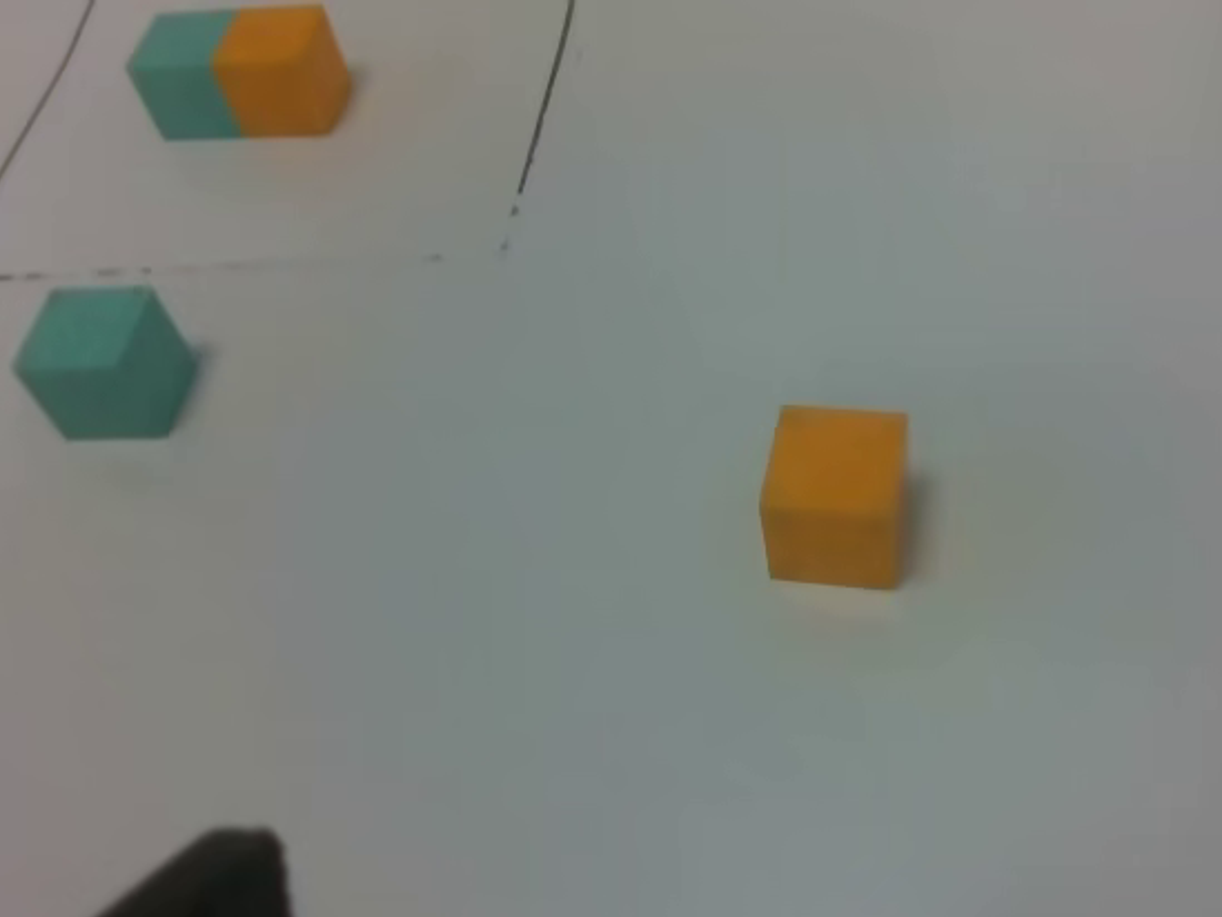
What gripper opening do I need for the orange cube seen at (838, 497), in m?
Around 0.042 m.

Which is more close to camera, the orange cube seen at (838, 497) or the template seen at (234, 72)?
The orange cube.

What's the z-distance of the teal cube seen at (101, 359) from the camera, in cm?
Around 47.3 cm.

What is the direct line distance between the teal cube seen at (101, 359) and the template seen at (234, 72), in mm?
Around 167 mm.

